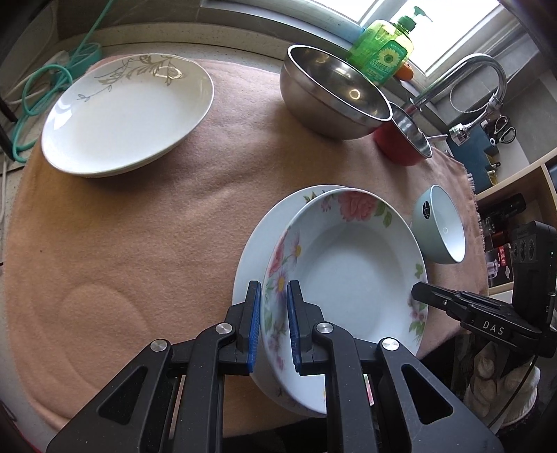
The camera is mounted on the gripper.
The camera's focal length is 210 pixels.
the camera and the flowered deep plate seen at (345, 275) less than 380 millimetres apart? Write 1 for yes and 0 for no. 1
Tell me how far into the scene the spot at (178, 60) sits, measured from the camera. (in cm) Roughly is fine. It's roughly 16 centimetres from the lens.
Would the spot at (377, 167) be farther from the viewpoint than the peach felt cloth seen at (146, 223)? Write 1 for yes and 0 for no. 1
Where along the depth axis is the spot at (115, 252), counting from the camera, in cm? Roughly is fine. About 12 centimetres.
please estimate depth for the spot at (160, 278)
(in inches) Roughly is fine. Depth: 5 inches.
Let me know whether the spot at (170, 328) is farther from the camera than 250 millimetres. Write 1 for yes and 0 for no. 0
